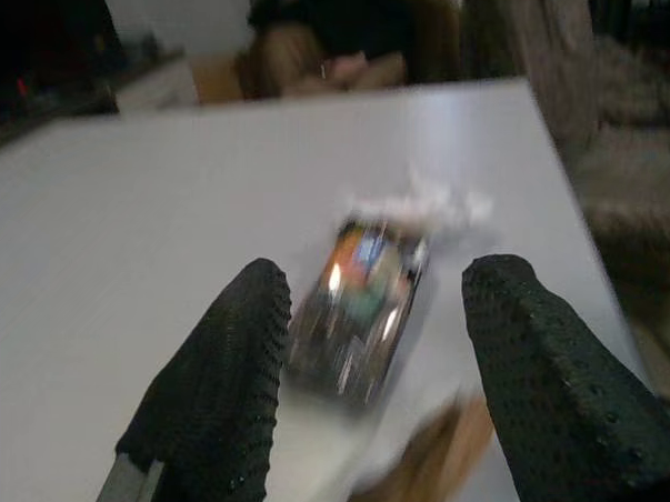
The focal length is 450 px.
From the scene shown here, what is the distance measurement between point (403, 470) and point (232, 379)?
12.7 cm

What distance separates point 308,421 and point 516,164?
274 mm

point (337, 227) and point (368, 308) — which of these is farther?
point (337, 227)

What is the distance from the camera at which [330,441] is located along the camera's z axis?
20.3cm

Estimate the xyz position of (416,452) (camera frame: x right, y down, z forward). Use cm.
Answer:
(3.1, 7.6, 17.2)

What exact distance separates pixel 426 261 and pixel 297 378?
0.104m

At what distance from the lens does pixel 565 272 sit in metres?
0.270

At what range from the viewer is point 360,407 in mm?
212

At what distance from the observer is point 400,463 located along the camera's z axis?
0.171 metres

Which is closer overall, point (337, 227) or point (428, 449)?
point (428, 449)

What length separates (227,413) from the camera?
0.200 ft

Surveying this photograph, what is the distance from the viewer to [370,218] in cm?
28.2

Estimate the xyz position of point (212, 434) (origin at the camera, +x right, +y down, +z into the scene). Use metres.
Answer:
(-0.016, 0.024, 0.059)

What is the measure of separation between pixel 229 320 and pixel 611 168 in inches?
38.14

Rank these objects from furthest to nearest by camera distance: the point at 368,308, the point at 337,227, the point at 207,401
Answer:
the point at 337,227 > the point at 368,308 > the point at 207,401

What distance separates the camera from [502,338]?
3.24 inches

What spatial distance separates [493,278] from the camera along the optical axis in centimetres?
8.9

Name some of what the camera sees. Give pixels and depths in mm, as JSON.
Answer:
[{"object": "shiny wrapper", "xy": [362, 311], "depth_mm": 229}]
